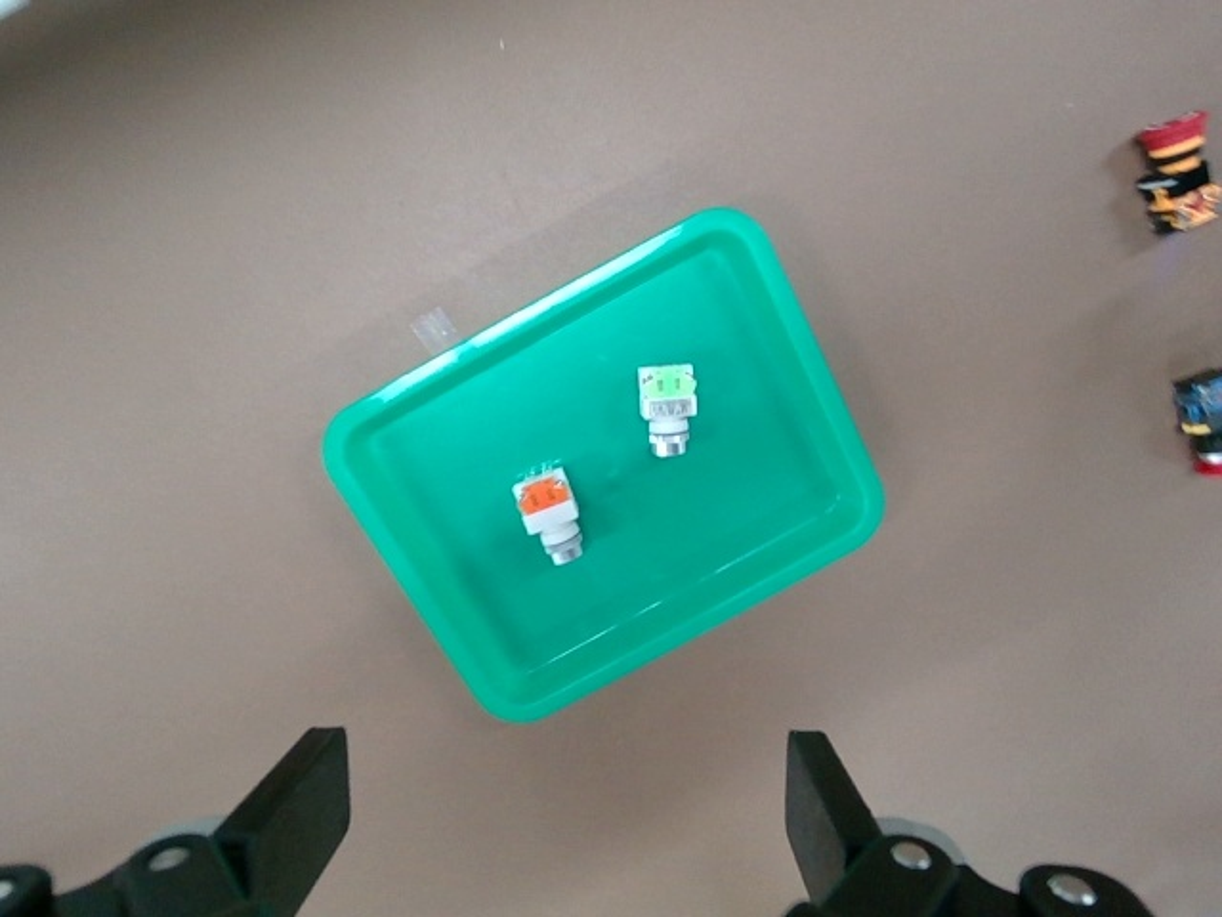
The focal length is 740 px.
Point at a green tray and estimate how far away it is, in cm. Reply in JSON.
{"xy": [766, 574], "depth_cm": 54.5}
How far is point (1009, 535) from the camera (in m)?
0.583
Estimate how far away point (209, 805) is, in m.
0.567
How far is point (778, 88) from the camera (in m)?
0.499
